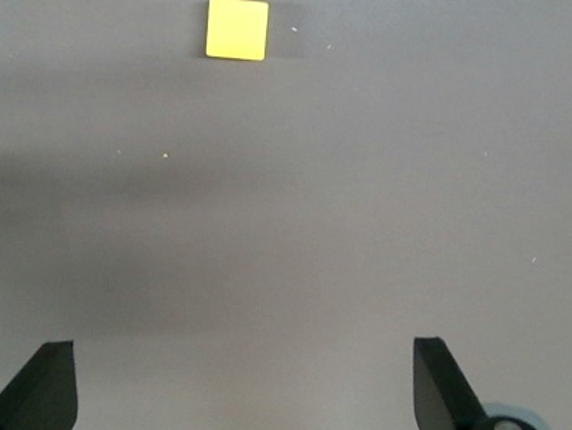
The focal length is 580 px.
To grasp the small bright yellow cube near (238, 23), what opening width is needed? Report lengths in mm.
49 mm.

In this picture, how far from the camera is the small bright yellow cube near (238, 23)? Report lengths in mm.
482 mm.

